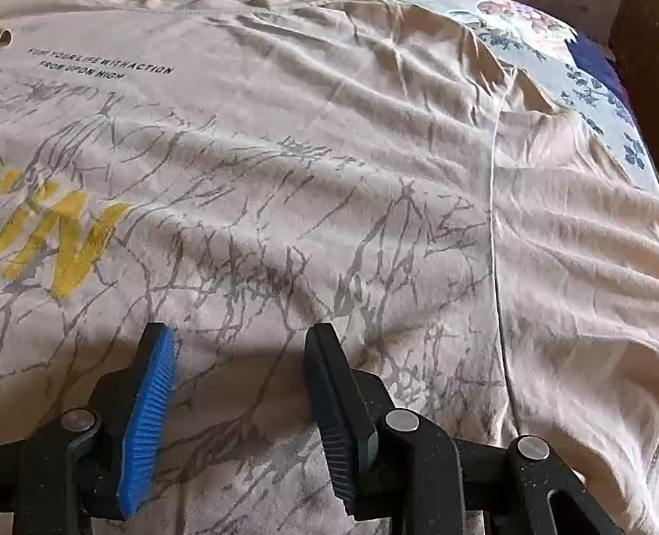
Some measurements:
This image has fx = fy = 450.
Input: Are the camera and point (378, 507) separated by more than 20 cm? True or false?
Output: false
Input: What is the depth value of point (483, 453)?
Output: 7.7 cm
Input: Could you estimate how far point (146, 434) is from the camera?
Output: 7.5 cm
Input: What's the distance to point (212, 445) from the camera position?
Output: 10.0 cm
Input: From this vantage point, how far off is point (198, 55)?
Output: 19.4 cm
